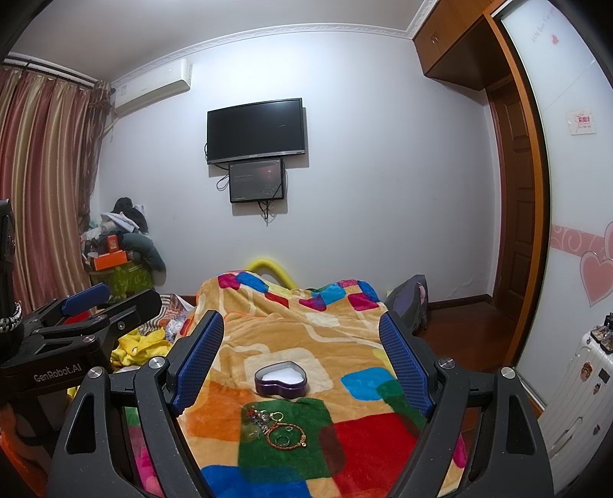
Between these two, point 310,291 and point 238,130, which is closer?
point 310,291

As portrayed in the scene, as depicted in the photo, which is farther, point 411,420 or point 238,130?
point 238,130

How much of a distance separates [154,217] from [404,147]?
6.761 ft

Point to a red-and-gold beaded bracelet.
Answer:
[284,436]

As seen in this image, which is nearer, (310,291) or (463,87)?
(310,291)

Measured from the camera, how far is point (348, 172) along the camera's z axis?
62.16 inches

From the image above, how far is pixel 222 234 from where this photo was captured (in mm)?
1719

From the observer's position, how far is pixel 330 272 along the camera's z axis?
5.697ft

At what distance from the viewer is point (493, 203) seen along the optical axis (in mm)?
1540

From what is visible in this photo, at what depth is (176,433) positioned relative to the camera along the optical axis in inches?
2.00

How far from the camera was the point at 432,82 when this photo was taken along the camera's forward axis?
136.1 centimetres

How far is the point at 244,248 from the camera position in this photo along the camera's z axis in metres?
1.733

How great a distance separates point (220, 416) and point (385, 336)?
12.86 inches

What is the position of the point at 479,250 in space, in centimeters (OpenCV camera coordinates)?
(159.5, -2.6, 164.0)

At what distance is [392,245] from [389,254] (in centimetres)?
6.8

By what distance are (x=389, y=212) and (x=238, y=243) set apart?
1137mm

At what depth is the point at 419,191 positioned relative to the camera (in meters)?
1.575

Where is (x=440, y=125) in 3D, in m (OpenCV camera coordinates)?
(1.138, -1.033, 1.446)
